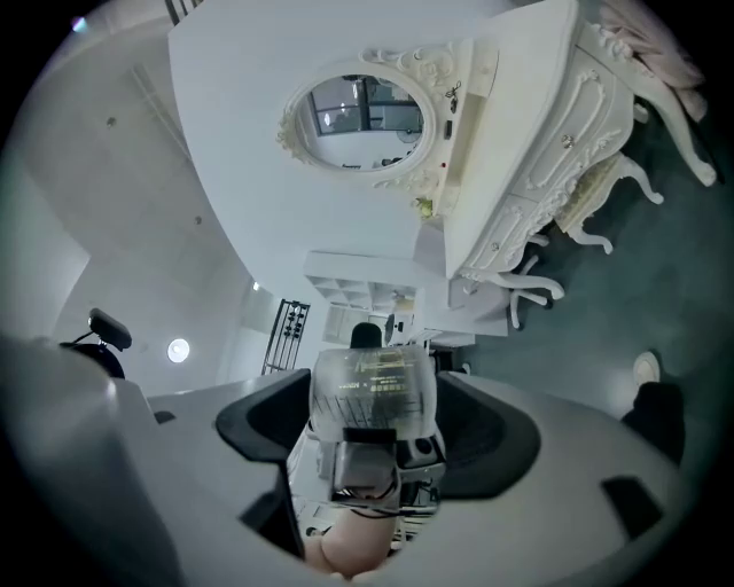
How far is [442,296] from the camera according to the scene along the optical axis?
1.32 metres

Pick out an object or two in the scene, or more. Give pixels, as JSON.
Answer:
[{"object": "oval mirror", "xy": [361, 120]}, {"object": "small clear bottle", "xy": [373, 396]}]

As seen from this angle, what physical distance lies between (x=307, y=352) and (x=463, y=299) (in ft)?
9.62

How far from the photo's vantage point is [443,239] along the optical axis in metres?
1.06

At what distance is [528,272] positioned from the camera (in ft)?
2.90

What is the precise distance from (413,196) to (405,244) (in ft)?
1.43

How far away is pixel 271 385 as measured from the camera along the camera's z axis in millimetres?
76

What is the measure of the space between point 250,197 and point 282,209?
25.3 cm

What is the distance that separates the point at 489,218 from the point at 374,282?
106.1cm

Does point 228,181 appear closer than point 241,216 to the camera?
Yes

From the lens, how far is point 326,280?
1.63 meters

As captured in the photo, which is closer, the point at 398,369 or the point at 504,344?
the point at 398,369

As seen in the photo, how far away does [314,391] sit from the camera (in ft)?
0.32

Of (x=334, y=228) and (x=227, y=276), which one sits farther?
(x=227, y=276)

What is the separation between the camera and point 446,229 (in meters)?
0.83

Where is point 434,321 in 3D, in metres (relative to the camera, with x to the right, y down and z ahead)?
(0.499, 0.245, 1.261)

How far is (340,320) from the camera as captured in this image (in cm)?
344.0

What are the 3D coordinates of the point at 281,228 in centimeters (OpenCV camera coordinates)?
(-71.2, -49.7, 127.5)
